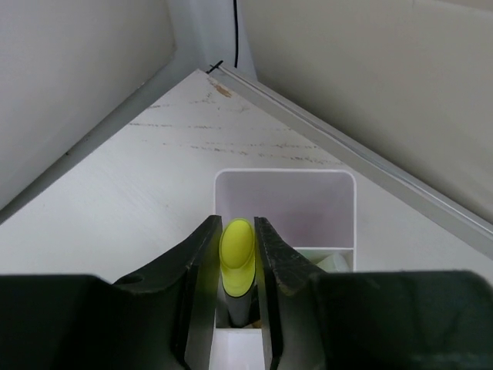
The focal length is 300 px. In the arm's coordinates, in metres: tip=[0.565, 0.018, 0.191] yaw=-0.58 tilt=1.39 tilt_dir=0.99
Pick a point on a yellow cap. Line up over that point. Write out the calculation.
Yellow cap: pixel (236, 244)
Where the gripper would land: (240, 289)
Offset right in the image ≈ 0.000 m
Offset up in the image ≈ -0.017 m (as if seen from straight overhead; perspective puts the point's pixel above the landing spot)
Image right, in the arm's axes = (cos(yaw), sin(yaw)) = (cos(-0.58), sin(-0.58)) = (0.836, -0.548)
Image up, in the arm's axes = (-sin(yaw), cos(yaw)) = (0.548, 0.836)
Move = offset right × image right + offset up × image up = 0.000 × (0.836, -0.548) + (-0.017) × (0.548, 0.836) = (-0.009, -0.014) m
Goal = tip + move = (0.565, 0.018) + (-0.009, -0.014) = (0.556, 0.004) m
Length of the move = √((-0.009)² + (-0.014)²) = 0.017 m
Lined up already (within 0.02 m)? 0.017 < 0.02, so yes
